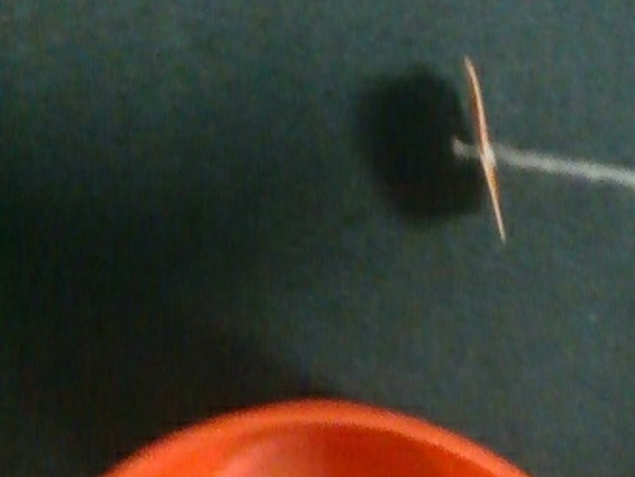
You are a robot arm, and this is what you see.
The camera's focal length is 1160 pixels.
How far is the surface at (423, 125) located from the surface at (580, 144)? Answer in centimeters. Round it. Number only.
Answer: 3
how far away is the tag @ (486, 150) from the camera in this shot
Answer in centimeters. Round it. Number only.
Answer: 21
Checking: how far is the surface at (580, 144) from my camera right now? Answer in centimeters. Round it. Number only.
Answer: 21
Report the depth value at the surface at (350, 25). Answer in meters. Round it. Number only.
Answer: 0.21
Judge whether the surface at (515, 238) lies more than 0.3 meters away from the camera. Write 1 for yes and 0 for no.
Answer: 0
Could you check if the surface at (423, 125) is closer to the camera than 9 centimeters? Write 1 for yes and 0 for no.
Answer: 0
